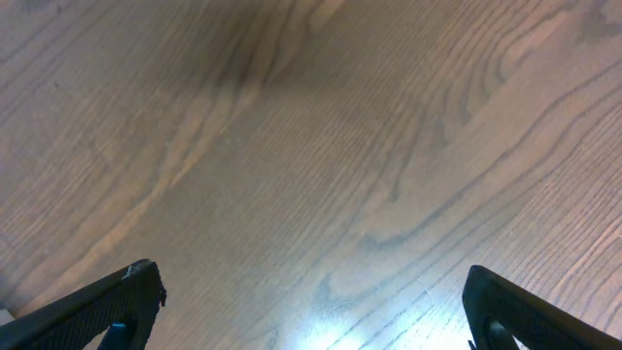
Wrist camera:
**Question:** Quick sanity check: pixel 334,122 more than 570 mm out from the camera? True or false?
**Answer:** false

**Question:** Quick sanity check: pixel 139,135 more than 700 mm out from the camera? True or false?
**Answer:** false

**Question:** Quick sanity check: pixel 477,315 more than 40 mm out from the camera? True or false?
**Answer:** true

**Question:** Quick sanity check: pixel 542,144 more than 500 mm out from the camera? True or false?
**Answer:** false

**Question:** Quick sanity check: pixel 215,125 more than 200 mm out from the camera? True or false?
**Answer:** true

**Question:** Quick sanity check: pixel 172,248 more than 570 mm out from the camera? True or false?
**Answer:** false

